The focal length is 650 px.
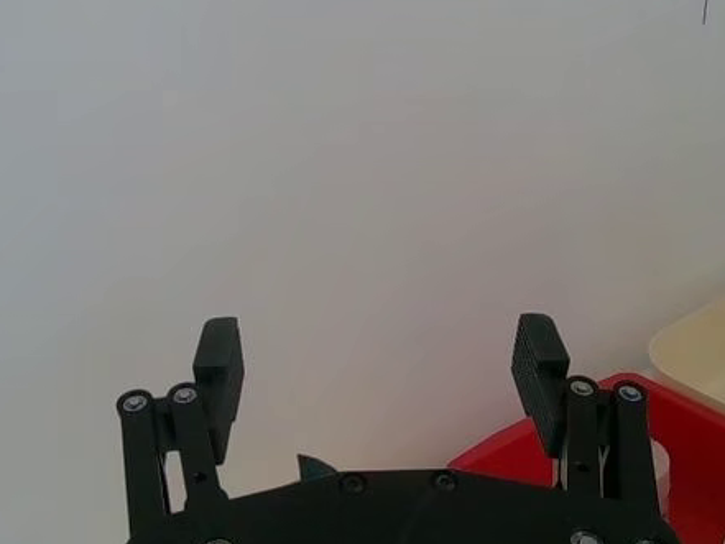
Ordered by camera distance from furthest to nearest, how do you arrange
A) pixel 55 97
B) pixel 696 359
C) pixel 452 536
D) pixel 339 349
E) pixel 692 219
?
1. pixel 692 219
2. pixel 696 359
3. pixel 339 349
4. pixel 55 97
5. pixel 452 536

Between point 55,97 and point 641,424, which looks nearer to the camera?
point 641,424

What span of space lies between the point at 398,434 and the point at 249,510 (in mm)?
430

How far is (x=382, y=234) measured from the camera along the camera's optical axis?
0.476 m

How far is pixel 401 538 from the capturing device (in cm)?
10.2

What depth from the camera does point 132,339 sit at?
416 mm

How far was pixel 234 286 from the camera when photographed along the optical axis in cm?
43.7

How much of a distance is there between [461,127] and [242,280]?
0.196 m

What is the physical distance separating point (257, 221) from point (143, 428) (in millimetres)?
297

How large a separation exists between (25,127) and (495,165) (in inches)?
12.74

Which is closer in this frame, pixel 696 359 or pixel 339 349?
pixel 339 349

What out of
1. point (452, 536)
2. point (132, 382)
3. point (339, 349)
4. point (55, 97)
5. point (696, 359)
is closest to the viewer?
point (452, 536)

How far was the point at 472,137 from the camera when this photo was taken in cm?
49.0

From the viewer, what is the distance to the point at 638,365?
24.92 inches

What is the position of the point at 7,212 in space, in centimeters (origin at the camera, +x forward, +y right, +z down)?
(37.0, -20.1, -3.4)

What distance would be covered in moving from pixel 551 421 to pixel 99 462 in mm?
363

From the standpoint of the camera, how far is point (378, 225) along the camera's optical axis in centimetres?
47.3

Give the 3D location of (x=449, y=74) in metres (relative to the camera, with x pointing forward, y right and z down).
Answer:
(0.469, 0.063, -0.142)

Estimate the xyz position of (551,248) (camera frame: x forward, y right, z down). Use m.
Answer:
(0.549, 0.161, -0.020)

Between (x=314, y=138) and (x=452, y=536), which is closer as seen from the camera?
(x=452, y=536)

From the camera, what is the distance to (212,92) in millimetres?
402

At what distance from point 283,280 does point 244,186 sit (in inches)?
2.78

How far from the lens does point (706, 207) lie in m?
0.622
